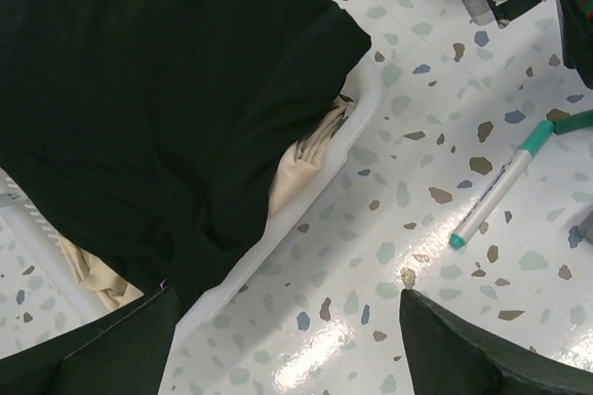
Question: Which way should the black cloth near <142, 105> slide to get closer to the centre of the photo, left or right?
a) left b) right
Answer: b

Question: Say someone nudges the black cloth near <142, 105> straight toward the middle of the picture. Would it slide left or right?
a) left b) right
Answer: b

